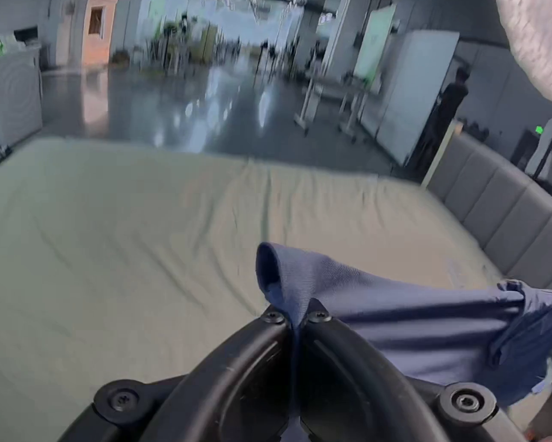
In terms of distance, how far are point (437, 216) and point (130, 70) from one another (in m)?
6.38

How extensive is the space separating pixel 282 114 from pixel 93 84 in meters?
3.60

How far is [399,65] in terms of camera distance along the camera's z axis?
276.6 centimetres

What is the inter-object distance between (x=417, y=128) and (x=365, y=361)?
3.10m

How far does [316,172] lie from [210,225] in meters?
0.56

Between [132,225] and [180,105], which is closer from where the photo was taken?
[132,225]

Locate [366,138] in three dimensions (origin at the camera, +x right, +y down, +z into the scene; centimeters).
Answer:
(139.7, -127.6, 345.7)

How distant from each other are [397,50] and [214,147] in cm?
312.8

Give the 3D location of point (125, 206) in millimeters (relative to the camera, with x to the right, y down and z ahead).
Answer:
(-420, -31, 601)

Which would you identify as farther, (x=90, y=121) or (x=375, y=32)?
(x=375, y=32)

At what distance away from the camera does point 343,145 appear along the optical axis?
2912mm

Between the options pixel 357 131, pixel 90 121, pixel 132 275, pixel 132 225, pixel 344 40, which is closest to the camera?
pixel 132 275

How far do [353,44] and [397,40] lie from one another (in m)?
1.99

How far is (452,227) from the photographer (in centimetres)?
87.2

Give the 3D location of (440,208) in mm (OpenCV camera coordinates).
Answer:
(783, -43, 989)

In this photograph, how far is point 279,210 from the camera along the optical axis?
29.33 inches

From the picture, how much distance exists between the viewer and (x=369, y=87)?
3.09m

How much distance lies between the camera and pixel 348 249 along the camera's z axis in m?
0.67

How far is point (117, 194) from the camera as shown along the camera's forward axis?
0.63 meters

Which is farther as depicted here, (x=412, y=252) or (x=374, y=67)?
(x=374, y=67)

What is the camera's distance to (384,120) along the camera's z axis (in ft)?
10.50

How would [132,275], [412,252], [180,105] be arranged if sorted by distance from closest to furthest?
[132,275] → [412,252] → [180,105]

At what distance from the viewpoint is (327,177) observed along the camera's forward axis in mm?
990
